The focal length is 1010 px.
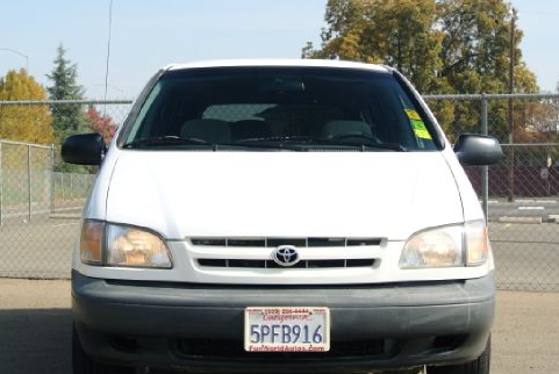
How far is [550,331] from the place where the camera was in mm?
7595

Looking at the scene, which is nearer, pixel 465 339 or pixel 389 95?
pixel 465 339

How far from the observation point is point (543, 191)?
86.1ft

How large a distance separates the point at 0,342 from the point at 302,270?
3487 mm

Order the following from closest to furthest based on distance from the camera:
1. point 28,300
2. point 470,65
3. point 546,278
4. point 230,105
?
point 230,105
point 28,300
point 546,278
point 470,65

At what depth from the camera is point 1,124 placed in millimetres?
42074

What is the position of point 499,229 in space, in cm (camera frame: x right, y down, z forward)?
(439, 85, 2009)

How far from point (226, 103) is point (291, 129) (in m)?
0.60

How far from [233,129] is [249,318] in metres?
1.57

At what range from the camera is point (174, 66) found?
6088 millimetres

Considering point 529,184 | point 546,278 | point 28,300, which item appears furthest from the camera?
point 529,184

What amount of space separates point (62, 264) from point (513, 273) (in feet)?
18.5

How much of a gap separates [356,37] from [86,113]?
20557 mm

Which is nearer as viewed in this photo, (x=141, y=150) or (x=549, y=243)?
(x=141, y=150)

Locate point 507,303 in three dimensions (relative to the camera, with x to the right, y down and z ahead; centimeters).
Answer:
(207, 106, 915)

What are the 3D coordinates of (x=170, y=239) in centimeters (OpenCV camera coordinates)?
(-47, 23, 431)

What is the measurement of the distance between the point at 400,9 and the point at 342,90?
39.7 meters

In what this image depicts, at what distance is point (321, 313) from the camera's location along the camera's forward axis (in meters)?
4.16

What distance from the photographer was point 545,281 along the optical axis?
1132 centimetres

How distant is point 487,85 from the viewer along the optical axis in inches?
1785

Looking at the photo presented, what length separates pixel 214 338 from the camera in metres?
4.17

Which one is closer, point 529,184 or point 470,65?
point 529,184

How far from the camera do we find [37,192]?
22.9 m
